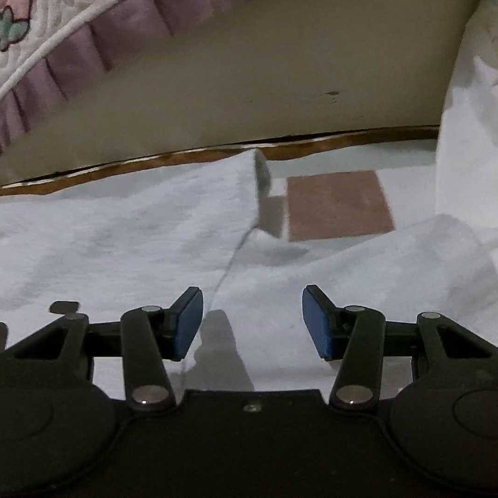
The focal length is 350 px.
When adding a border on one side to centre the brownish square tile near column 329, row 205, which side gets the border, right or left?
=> Right.
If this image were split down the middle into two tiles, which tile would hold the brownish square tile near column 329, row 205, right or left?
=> Right.
